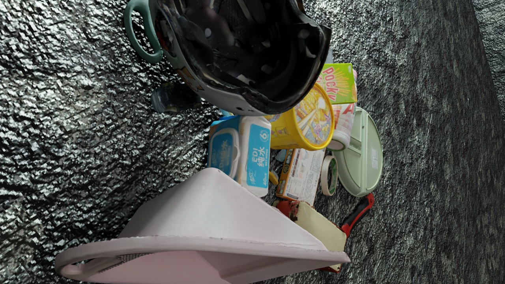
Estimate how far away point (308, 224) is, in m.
0.627
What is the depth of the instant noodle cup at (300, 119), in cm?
63.4
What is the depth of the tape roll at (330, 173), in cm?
77.0
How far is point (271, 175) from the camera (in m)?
0.622
